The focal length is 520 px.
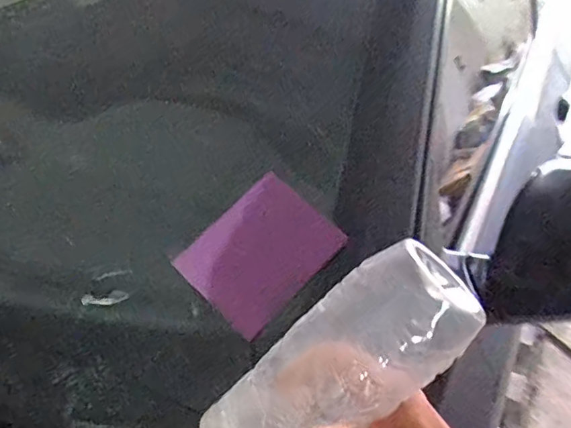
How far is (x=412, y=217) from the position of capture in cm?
54.2

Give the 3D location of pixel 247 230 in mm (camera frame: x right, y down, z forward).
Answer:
(-38, 17, 524)

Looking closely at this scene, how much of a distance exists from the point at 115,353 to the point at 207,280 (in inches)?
4.51

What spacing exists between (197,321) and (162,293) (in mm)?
49

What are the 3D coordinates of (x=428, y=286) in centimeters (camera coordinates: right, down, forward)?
(7.1, 3.6, 25.9)

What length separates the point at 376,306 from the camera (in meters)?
0.273

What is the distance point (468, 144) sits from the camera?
1208mm

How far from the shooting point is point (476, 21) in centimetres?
205.3

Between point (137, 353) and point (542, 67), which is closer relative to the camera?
point (137, 353)

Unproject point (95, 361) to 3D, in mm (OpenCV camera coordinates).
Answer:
(-186, 145, 509)

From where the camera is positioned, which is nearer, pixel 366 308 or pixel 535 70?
pixel 366 308

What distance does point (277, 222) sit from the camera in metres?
0.520

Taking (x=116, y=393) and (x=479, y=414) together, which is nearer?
(x=116, y=393)

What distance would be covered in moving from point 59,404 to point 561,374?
169.1 cm

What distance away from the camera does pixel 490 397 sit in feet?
5.342

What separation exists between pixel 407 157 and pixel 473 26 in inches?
70.29

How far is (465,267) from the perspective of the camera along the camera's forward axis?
0.587 metres

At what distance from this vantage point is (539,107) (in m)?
1.241

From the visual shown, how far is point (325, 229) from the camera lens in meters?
0.510

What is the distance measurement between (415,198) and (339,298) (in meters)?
0.291

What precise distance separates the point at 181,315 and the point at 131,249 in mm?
104

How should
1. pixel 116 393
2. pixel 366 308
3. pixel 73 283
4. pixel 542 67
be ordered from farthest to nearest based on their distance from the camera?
pixel 542 67
pixel 73 283
pixel 116 393
pixel 366 308

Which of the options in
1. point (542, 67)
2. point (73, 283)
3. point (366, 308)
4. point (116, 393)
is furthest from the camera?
point (542, 67)
